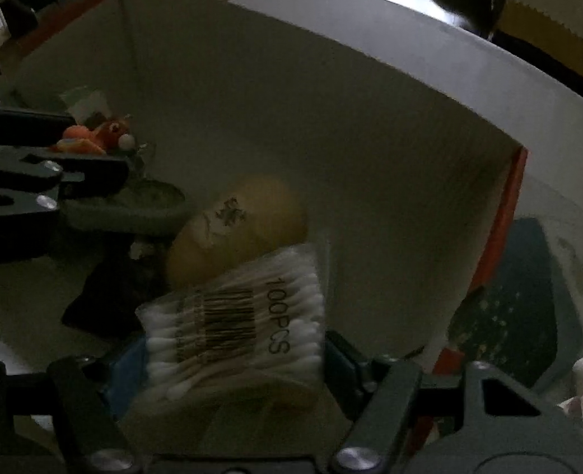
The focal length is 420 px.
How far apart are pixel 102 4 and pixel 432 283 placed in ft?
0.915

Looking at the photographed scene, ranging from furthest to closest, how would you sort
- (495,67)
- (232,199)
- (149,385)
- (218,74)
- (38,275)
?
(495,67), (218,74), (38,275), (232,199), (149,385)

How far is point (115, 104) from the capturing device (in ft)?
0.973

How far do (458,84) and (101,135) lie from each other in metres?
0.326

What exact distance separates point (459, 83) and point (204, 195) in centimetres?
27.0

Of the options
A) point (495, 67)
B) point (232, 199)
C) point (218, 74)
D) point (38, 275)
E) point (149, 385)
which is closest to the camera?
point (149, 385)

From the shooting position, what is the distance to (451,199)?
23.3 centimetres

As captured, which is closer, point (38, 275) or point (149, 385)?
point (149, 385)

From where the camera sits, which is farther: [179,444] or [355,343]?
[355,343]

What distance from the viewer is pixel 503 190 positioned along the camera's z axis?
0.178 metres

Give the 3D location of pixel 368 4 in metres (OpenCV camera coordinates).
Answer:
(0.095, -0.262, 0.419)

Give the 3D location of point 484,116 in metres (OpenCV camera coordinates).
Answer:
(0.181, -0.110, 0.346)

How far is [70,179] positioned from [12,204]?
4.6 centimetres

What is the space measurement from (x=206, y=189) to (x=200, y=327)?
15.6 cm

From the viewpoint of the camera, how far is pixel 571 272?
278 mm

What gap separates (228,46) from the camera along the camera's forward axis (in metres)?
0.238

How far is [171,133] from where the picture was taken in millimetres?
293

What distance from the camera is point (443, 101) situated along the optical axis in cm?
19.1

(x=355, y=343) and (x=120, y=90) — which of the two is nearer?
(x=355, y=343)

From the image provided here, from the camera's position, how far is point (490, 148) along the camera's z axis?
7.57 inches

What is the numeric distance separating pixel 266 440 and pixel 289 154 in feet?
0.605

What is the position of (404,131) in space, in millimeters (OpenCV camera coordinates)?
(63, -57, 219)

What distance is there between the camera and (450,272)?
0.200 metres
